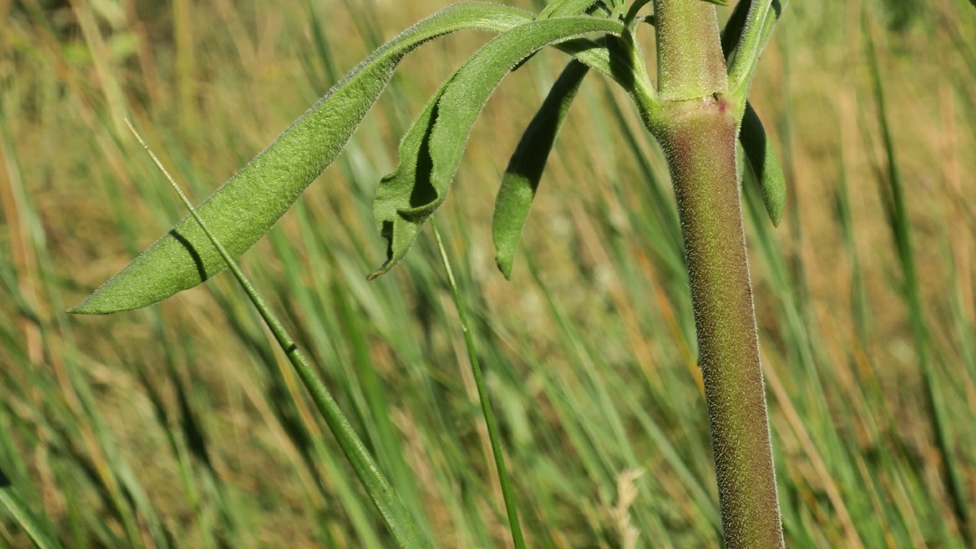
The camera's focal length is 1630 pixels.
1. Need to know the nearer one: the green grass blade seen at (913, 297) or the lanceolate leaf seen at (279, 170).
The lanceolate leaf.
